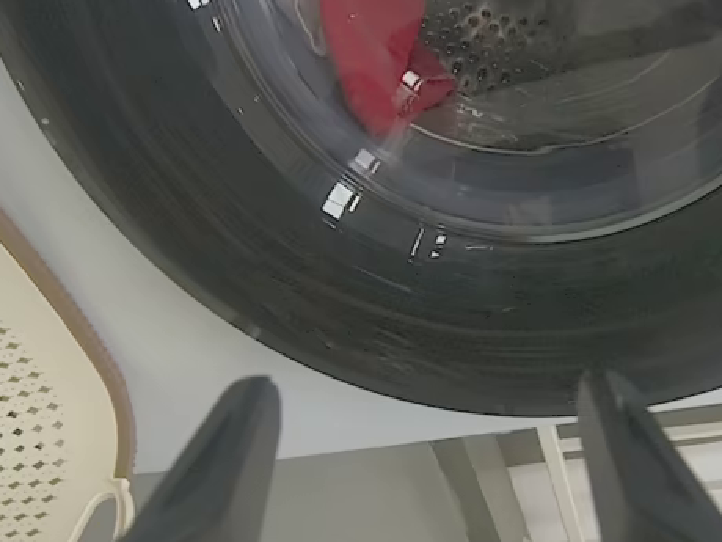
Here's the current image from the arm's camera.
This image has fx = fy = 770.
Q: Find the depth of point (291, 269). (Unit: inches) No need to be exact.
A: approximately 16 in
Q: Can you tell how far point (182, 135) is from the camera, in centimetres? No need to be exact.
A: approximately 39 cm
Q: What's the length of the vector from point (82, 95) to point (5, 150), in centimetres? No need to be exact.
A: approximately 11 cm
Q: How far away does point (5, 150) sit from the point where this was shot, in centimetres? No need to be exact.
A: approximately 45 cm
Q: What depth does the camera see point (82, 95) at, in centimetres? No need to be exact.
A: approximately 38 cm
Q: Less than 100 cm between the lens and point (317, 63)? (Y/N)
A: Y
